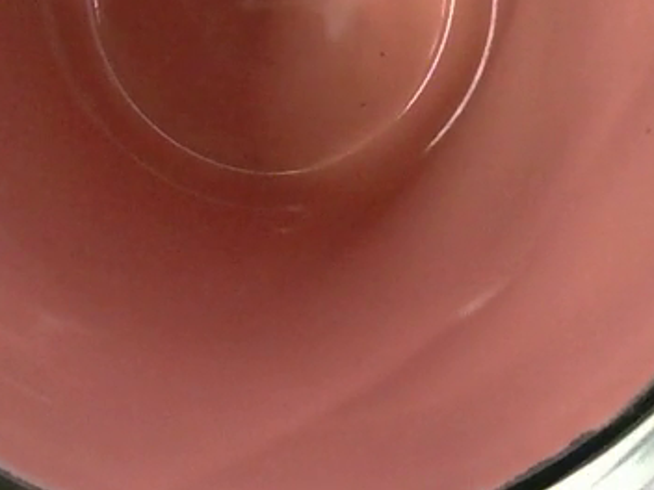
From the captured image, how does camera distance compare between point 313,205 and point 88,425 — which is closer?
point 88,425

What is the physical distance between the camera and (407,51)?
0.472 ft

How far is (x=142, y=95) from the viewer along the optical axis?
0.14 meters

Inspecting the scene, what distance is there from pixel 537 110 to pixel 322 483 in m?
0.06

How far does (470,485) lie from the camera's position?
72 mm

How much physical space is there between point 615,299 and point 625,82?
26mm

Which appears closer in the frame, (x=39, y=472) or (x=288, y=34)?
(x=39, y=472)

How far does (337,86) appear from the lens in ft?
0.48

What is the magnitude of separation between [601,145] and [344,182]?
0.06 metres

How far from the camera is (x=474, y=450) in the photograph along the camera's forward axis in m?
0.08

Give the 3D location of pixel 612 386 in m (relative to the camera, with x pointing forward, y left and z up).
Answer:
(0.072, -0.026, -0.013)

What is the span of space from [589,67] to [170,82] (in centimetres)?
7.5

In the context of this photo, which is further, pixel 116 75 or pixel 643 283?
pixel 116 75

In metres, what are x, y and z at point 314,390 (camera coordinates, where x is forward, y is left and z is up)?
(0.091, 0.001, -0.017)

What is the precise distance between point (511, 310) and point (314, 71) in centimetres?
7.2

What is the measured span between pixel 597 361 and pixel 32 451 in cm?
5.3

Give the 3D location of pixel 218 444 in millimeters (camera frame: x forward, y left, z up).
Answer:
(82, 11, -21)

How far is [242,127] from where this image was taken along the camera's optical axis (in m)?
0.14

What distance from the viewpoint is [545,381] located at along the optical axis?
0.256 feet

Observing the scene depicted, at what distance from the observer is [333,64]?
14.5cm

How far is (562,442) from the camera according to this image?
2.80 inches
